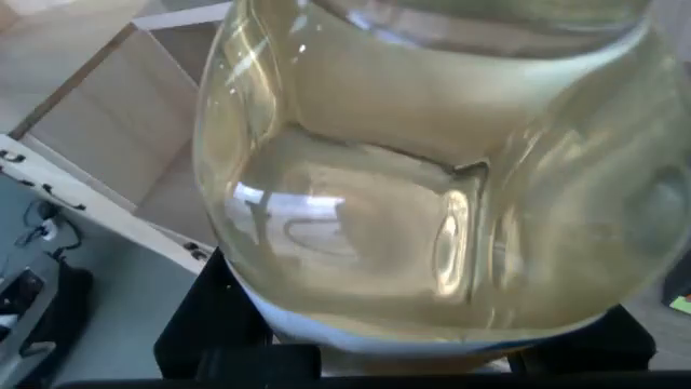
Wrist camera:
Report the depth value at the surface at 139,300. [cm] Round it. I'd say 157 centimeters.
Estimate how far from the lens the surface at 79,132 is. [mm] 698 millimeters, roughly.
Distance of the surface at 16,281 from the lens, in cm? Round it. About 160 centimeters from the camera.
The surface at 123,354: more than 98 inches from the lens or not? No
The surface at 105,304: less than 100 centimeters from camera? No
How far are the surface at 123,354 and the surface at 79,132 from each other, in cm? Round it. They're about 115 centimeters apart.
